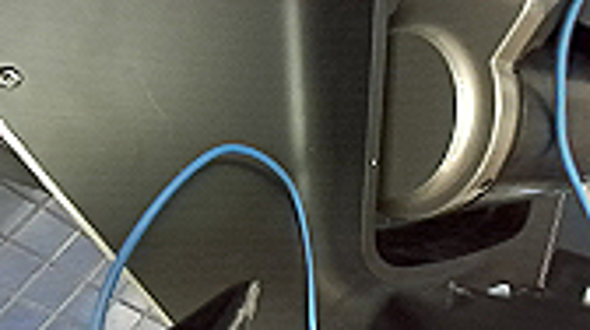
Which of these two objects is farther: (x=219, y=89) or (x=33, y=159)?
(x=219, y=89)

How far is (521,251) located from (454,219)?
0.09 m

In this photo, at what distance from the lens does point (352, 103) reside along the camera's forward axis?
18.8cm

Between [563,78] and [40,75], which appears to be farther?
[563,78]

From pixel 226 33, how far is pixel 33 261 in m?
0.41

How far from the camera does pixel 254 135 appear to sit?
7.40 inches

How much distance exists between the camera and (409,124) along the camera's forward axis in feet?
0.58

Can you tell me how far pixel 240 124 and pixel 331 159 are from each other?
0.06 m

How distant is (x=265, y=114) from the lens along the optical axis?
191 millimetres

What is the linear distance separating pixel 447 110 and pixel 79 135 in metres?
0.18

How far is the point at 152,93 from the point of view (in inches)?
6.42

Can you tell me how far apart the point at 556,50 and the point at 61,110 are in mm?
249

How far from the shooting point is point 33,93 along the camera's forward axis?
0.14 m

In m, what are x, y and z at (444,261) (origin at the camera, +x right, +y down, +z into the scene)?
(0.115, 0.066, 0.234)

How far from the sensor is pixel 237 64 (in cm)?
18.4

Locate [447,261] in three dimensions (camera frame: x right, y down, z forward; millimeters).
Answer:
(118, 66, 236)

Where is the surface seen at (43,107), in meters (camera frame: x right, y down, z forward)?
(-0.111, -0.030, 0.141)

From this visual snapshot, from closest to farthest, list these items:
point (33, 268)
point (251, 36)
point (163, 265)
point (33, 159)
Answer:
point (33, 159) < point (163, 265) < point (251, 36) < point (33, 268)

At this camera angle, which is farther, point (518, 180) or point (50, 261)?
point (50, 261)

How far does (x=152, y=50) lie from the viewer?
0.16 meters

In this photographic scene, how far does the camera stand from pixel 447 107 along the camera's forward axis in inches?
6.17

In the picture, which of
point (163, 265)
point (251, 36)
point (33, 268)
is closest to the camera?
point (163, 265)

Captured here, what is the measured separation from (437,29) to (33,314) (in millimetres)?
543
